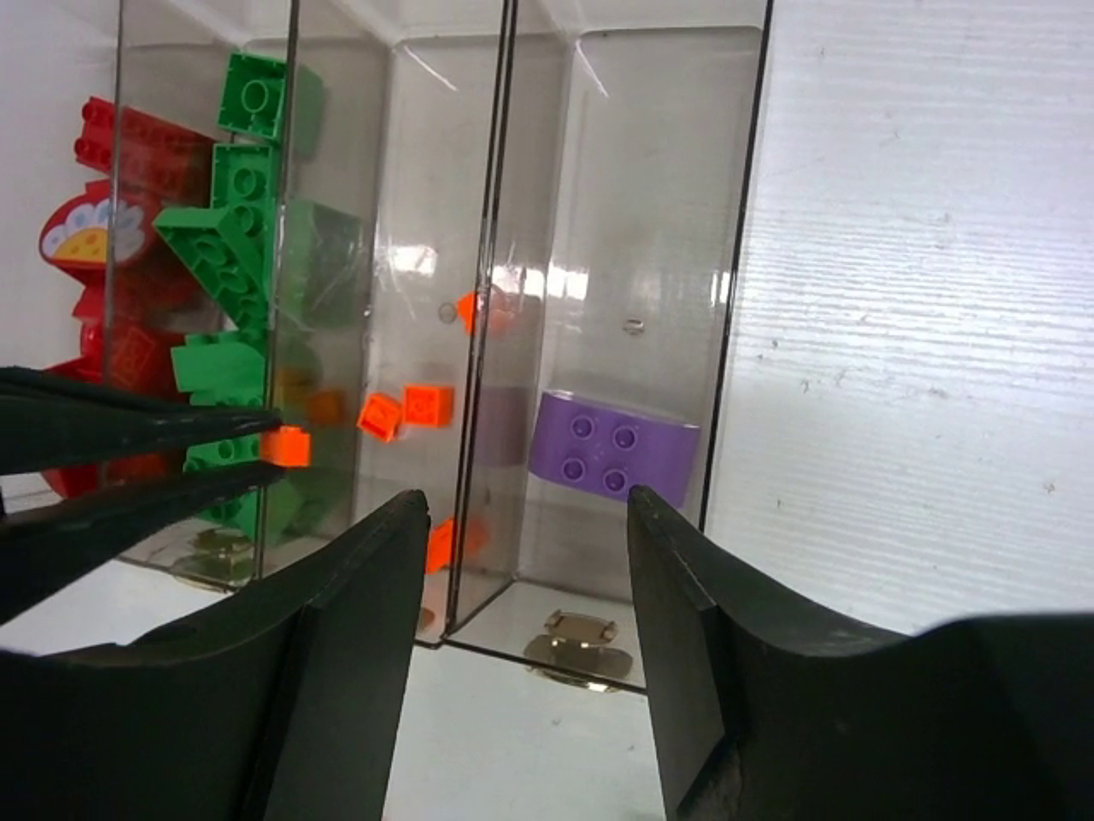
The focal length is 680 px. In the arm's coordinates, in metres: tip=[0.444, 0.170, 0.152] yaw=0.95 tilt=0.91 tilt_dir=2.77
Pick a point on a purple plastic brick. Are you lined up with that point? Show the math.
Purple plastic brick: pixel (594, 448)
Spot straight below the gripper: (619, 468)
Offset right in the picture ≈ -0.009 m
Offset up in the picture ≈ 0.007 m
Picture right, in the arm's axes = (cos(yaw), sin(yaw)) = (cos(0.95), sin(0.95)) = (0.582, 0.813)
Picture up, in the arm's axes = (-sin(yaw), cos(yaw)) = (-0.813, 0.582)
Move = offset right · picture right + offset up · picture up = -0.009 · (0.582, 0.813) + 0.007 · (-0.813, 0.582) = (-0.011, -0.003) m
Goal = tip + move = (0.444, 0.170) + (-0.011, -0.003) = (0.433, 0.167) m
Distance to move = √((-0.011)² + (-0.003)²) = 0.011 m
Lined up (within 0.02 m)? 0.011 < 0.02, so yes
